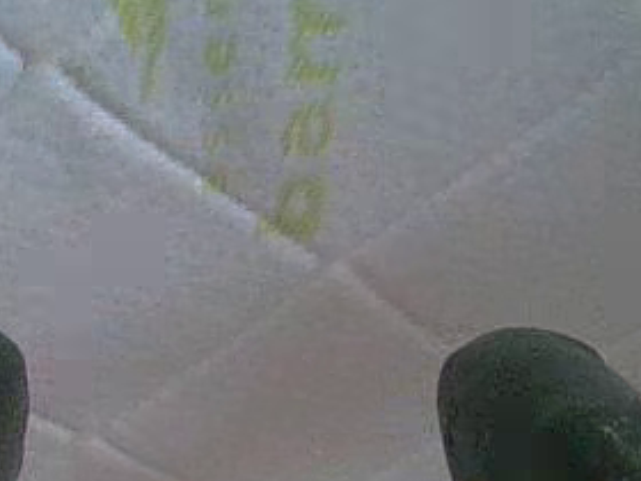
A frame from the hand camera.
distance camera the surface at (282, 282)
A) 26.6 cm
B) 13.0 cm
A

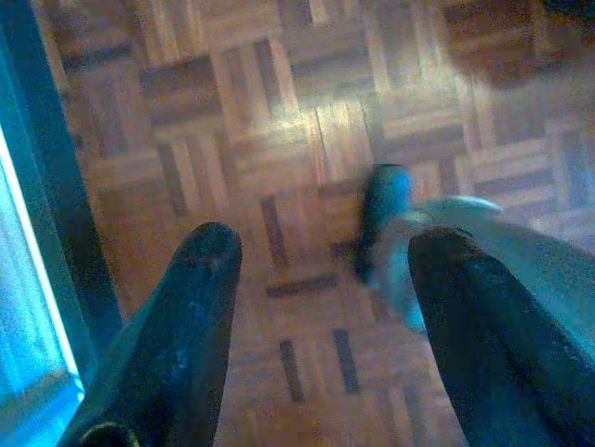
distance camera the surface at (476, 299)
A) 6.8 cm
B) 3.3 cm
A

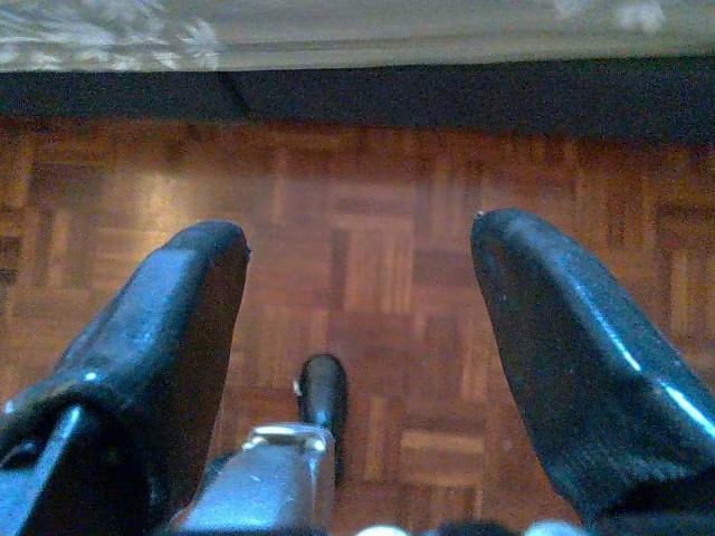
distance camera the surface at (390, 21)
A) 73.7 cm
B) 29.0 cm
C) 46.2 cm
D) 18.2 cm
C

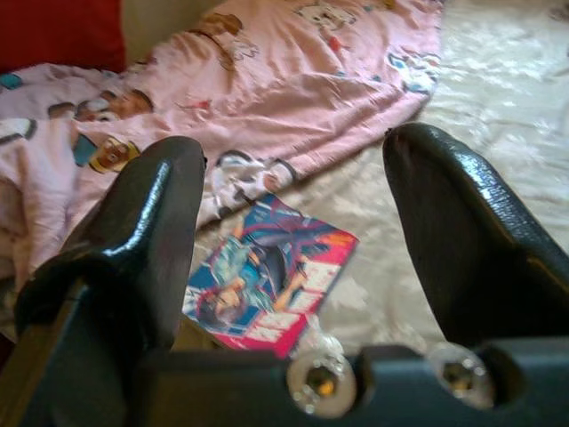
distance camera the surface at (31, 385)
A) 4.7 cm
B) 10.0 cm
A

